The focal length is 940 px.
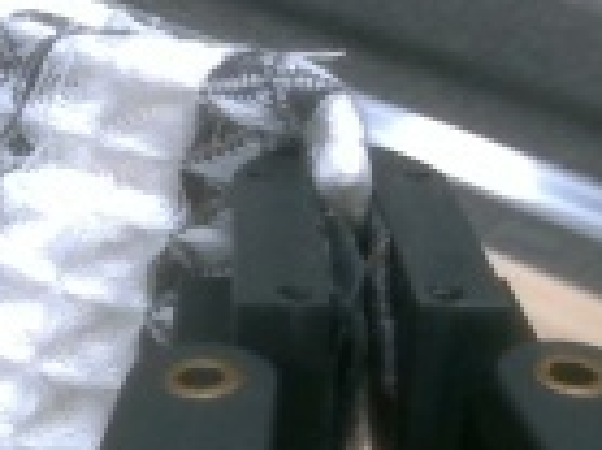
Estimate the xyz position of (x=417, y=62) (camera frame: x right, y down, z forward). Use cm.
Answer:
(17.6, -24.9, 143.7)

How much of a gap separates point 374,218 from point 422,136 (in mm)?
1259

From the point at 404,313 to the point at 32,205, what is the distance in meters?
0.053

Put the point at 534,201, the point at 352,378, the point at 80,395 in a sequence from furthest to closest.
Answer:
the point at 534,201 → the point at 80,395 → the point at 352,378

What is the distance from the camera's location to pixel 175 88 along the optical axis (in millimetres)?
120

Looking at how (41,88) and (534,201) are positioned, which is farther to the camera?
(534,201)

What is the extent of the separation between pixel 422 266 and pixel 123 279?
4.1 centimetres

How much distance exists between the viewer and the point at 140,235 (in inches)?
4.36

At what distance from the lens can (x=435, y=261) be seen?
0.275 ft

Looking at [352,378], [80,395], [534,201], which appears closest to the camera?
[352,378]

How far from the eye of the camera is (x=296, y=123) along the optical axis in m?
0.112

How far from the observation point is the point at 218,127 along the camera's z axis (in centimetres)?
11.2

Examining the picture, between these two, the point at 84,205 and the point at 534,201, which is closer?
the point at 84,205

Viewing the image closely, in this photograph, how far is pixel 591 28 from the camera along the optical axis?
1.522 meters

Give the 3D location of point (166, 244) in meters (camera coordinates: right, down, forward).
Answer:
(-0.016, 0.002, 0.109)

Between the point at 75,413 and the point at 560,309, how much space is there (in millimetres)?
328

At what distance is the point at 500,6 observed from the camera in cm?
153.3

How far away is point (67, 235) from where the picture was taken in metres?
0.112

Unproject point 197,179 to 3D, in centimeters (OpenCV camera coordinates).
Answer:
(-1.2, -0.5, 11.1)

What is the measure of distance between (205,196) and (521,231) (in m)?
1.189

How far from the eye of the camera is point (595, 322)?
405 mm

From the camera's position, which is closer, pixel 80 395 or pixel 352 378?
pixel 352 378
